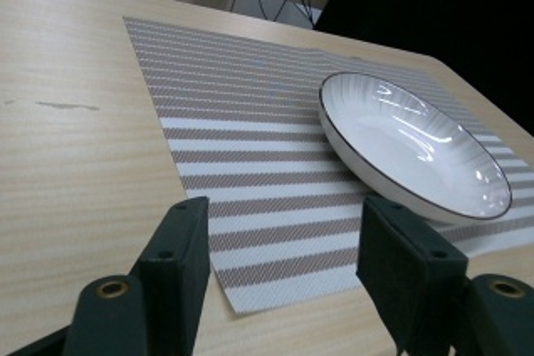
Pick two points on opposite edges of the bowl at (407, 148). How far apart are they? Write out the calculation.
Actual size ≈ 17.3 cm
Opposite edges: (319, 92), (503, 214)
Size in the image = √((503 − 319)² + (214 − 92)²) = 221 px
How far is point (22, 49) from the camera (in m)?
0.25
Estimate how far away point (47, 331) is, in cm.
14.2
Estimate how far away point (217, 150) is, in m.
0.26
